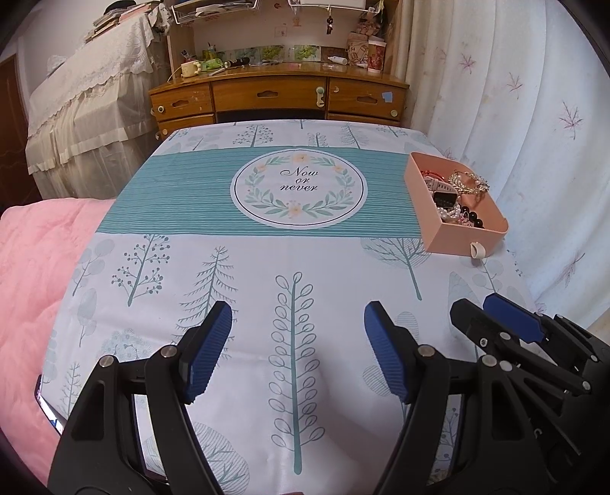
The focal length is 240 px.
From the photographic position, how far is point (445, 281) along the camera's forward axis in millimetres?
228

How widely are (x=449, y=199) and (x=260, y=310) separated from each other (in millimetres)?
280

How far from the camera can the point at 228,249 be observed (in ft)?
0.842

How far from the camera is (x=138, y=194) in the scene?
0.335m

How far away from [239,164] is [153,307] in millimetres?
269

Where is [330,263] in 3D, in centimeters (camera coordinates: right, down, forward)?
(3.4, 2.5, 24.6)

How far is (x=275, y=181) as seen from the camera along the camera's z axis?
0.343 meters

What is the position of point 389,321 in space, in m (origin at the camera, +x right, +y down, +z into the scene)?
(0.041, 0.037, 0.096)

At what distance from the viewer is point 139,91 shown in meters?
0.819

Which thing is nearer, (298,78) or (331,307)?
(331,307)

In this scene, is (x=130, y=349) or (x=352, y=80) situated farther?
(x=352, y=80)

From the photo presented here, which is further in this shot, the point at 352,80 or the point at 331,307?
the point at 352,80

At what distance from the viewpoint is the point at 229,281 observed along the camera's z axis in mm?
231

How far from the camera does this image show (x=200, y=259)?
0.812ft

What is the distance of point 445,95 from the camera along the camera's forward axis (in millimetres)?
516

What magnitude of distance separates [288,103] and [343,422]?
103.5cm

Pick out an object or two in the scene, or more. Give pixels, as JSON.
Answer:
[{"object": "pink blanket", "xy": [34, 274]}]

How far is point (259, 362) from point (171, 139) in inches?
21.42
